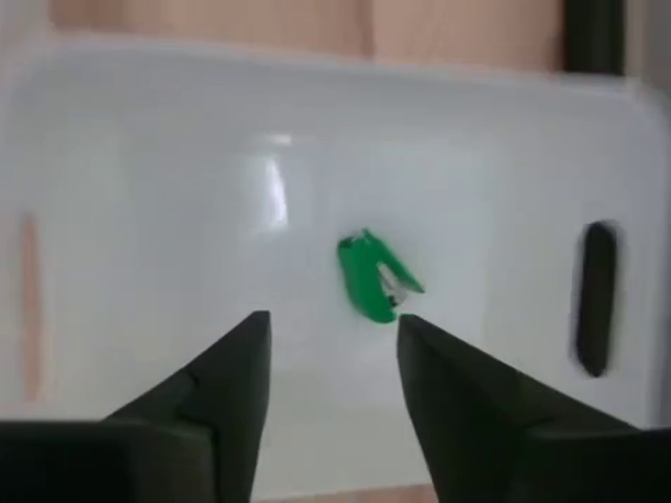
Would the tool's pointing direction hit within 0.013 m of the small green staple remover? no
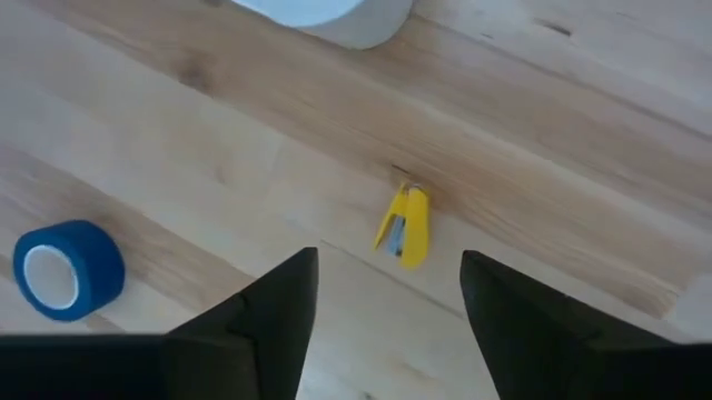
Would the tool's pointing direction hit within 0.035 m of the small yellow plastic stapler near (403, 226)? yes
